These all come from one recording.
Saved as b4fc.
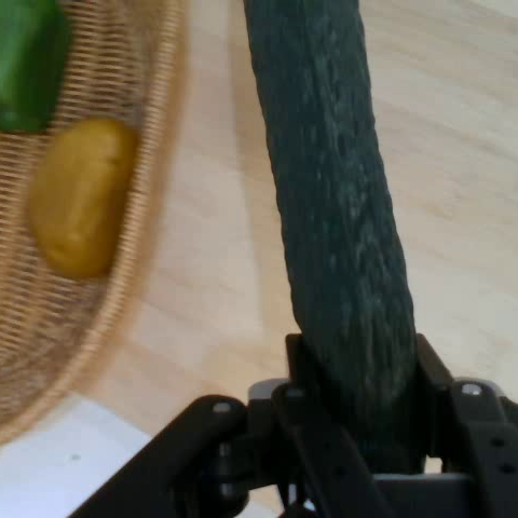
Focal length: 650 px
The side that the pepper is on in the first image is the left.
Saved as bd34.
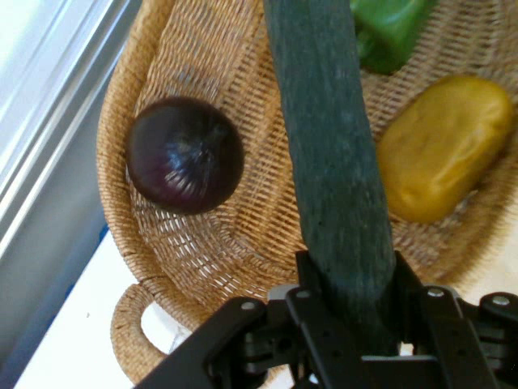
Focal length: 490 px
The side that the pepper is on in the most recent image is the right.
